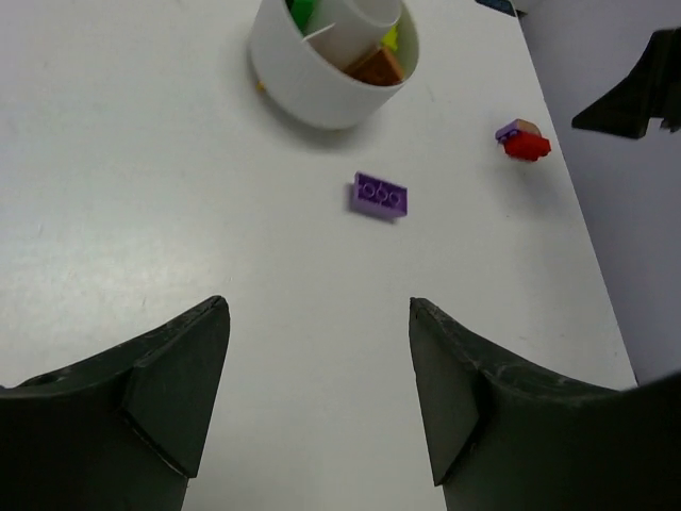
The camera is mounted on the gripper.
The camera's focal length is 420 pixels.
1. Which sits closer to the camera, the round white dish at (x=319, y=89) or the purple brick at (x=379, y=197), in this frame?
The round white dish is nearer the lens.
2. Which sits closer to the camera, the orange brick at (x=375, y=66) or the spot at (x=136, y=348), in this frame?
The spot at (x=136, y=348) is nearer the lens.
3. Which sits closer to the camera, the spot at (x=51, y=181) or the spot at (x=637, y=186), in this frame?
The spot at (x=51, y=181) is nearer the lens.
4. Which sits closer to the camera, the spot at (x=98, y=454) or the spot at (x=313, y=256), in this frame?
The spot at (x=98, y=454) is nearer the lens.
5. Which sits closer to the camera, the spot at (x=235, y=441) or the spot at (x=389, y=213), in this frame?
The spot at (x=235, y=441) is nearer the lens.
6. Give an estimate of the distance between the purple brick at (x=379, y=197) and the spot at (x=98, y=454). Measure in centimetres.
Approximately 38.7 cm.
